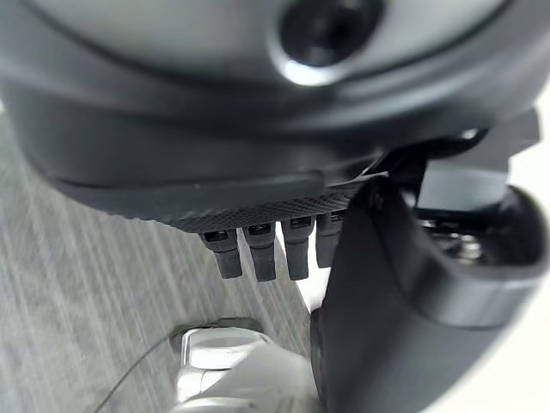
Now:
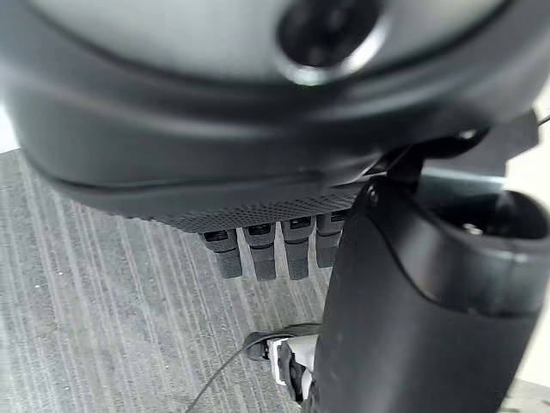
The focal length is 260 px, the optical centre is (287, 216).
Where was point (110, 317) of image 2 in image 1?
[18, 308]
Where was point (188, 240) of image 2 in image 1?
[111, 224]
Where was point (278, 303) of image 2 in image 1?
[208, 284]
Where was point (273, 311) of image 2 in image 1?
[203, 291]
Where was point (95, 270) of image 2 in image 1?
[1, 258]
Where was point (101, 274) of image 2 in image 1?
[8, 262]
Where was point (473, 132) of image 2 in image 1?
on the gripper
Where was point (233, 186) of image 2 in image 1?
on the gripper
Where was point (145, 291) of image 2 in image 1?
[59, 278]
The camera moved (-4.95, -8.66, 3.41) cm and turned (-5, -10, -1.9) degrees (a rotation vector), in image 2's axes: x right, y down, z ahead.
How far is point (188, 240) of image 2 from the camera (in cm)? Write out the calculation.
Match in image 1: (111, 224)
Lens distortion: small
Corrected for the turn = (111, 224) rotated by (5, 10, 1.9) degrees = (171, 197)
Shift in y = 197 - 240 = -43 px
Pixels from centre = 197 - 216 = -19 px
Depth = (focal length * move down - pixels from centre * move ahead) / shift = (260 * (-8.66) - (-19) * 3.41) / (-43) = (-2251.6 - (-64.79)) / (-43) = -2186.81 / (-43) = 50.9 cm
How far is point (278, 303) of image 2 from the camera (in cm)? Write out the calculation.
Match in image 1: (208, 284)
Lens distortion: small
Corrected for the turn = (208, 284) rotated by (5, 10, 1.9) degrees = (255, 256)
Shift in y = 256 - 303 = -47 px
Pixels from centre = 256 - 216 = 40 px
Depth = (focal length * move down - pixels from centre * move ahead) / shift = (260 * (-8.66) - 40 * 3.41) / (-47) = (-2251.6 - 136.4) / (-47) = -2388 / (-47) = 50.8 cm
